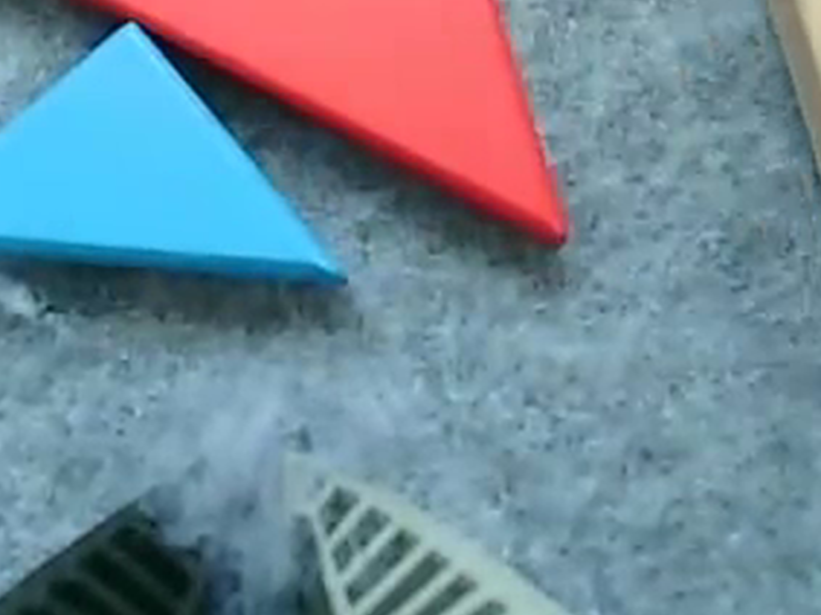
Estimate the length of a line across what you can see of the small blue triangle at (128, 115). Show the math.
Actual size ≈ 2.4 cm
Endpoints: (115, 264), (136, 24)
Apparent size = sqrt((136 - 115)^2 + (264 - 24)^2) = 241 px
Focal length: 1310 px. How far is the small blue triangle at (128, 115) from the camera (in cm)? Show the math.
Depth = focal length * actual size / apparent size = 1310 * 2.4 / 241 = 13.0 cm
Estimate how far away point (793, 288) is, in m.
0.133
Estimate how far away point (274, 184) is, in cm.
13.9
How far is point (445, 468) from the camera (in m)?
0.134
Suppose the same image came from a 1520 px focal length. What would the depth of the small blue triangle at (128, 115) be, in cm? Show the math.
Depth = focal length * actual size / apparent size = 1520 * 2.4 / 241 = 15.1 cm
